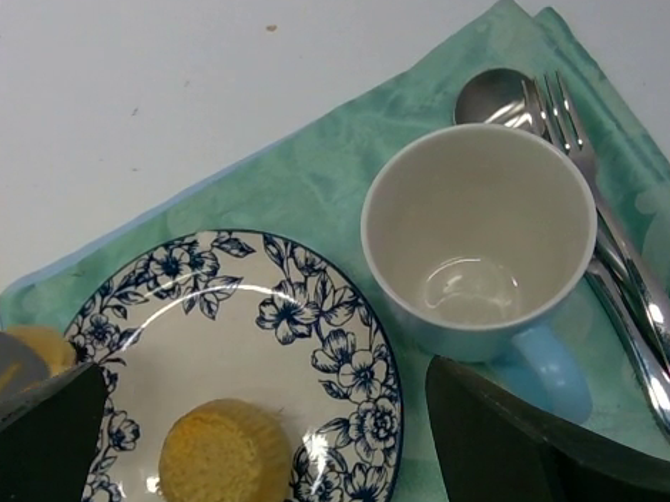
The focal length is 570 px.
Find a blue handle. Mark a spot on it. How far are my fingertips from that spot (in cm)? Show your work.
Where the fingertips would meet: at (263, 375), depth ~ 14.9 cm
Blue handle: at (539, 370), depth ~ 19.2 cm
Forward = object depth - fingertip depth = 19.2 - 14.9 = 4.3 cm
Right of the fingertips ~ 9.3 cm
Down from the fingertips ~ 0.4 cm
Total distance = sqrt(forward**2 + right**2 + down**2) = sqrt(4.3**2 + 9.3**2 + 0.4**2) = 10.3 cm
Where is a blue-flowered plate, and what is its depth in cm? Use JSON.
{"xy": [244, 315], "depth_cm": 32.5}
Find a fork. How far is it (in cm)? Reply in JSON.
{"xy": [662, 325], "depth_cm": 25.8}
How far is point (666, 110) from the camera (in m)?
0.296
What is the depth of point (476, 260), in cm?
29.2
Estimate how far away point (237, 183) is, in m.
0.358
